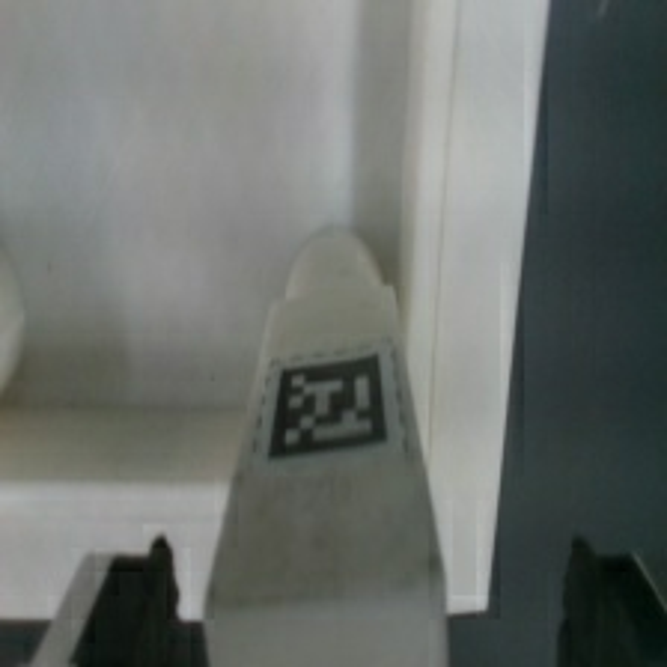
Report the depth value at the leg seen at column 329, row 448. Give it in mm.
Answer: It's about 82 millimeters away.
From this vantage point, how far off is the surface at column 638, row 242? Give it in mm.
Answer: Depth: 151 millimeters.
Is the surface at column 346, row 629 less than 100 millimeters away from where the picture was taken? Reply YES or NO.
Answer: YES
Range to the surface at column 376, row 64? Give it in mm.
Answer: Around 136 millimeters.
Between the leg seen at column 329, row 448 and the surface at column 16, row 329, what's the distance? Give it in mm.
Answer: approx 115 millimeters
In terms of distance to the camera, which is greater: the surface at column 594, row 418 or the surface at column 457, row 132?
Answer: The surface at column 594, row 418 is the farther one.
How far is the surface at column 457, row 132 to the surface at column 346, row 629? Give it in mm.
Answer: I get 76 millimeters.
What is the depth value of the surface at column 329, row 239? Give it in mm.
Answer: The surface at column 329, row 239 sits about 139 millimeters away.
